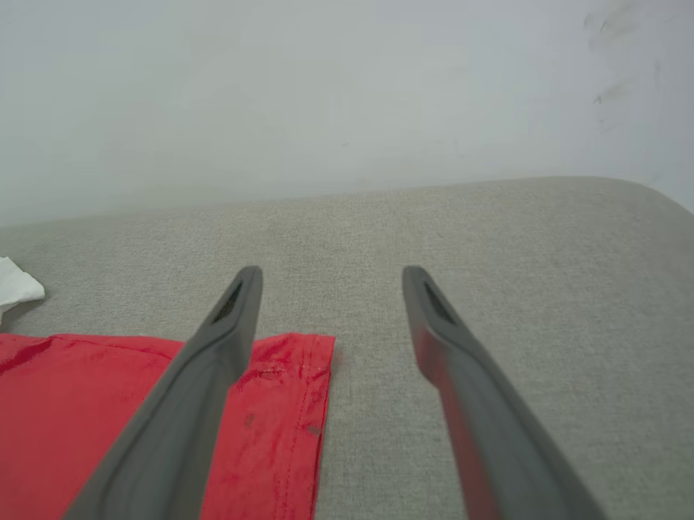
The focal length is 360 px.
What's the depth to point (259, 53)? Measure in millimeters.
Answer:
461 millimeters
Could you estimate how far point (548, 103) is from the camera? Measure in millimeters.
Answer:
499 millimeters
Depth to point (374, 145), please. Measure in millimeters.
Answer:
544 millimeters
